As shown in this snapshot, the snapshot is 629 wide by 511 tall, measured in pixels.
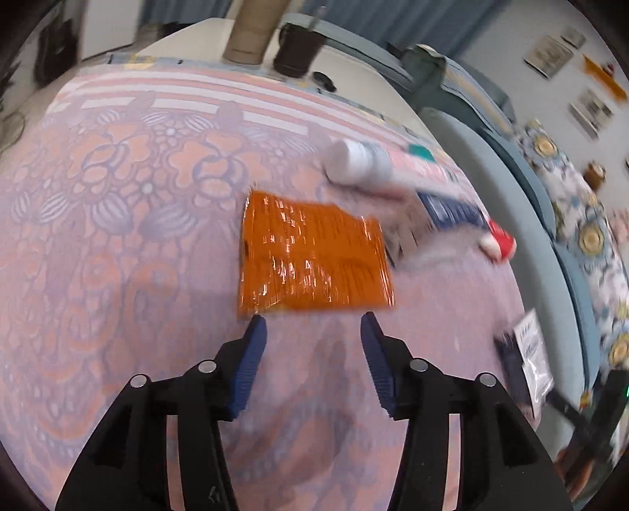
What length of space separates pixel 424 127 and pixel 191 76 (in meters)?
0.538

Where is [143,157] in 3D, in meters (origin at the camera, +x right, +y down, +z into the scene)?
(-0.123, -0.074, 0.131)

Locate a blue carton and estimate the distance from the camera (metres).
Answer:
[440, 214], 0.157 metres

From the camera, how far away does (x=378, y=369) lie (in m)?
0.088

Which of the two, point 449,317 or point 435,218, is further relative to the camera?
point 449,317

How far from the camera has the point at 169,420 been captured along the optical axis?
0.257ft

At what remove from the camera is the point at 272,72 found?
11.34 inches

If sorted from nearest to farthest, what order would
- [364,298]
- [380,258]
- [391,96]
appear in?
[364,298], [380,258], [391,96]

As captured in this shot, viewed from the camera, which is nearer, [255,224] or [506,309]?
[255,224]

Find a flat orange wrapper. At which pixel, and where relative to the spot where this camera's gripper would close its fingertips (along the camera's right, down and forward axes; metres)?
(312,253), offset (-0.001, -0.039, 0.017)

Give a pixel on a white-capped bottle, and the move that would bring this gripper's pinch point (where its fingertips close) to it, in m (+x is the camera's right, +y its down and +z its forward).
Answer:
(359, 166), offset (0.035, -0.108, 0.045)

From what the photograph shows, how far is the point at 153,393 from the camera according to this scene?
0.193 ft

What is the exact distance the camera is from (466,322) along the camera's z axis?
201 mm

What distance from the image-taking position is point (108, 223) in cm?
10.3

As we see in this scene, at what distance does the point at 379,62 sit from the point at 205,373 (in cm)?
126.6

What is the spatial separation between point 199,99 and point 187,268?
0.615 feet

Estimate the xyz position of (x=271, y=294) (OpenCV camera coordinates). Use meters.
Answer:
(-0.023, 0.018, 0.127)

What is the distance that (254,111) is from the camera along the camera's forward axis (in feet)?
0.686

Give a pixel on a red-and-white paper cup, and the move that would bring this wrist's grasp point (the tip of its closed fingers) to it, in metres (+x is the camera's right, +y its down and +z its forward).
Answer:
[497,241], offset (0.260, -0.062, 0.139)

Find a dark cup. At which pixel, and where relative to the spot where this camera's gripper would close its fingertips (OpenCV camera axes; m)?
(294, 56), offset (-0.031, -0.358, 0.150)

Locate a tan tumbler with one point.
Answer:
(251,35)

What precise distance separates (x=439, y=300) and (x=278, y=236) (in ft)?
0.501

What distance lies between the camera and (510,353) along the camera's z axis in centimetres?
19.2
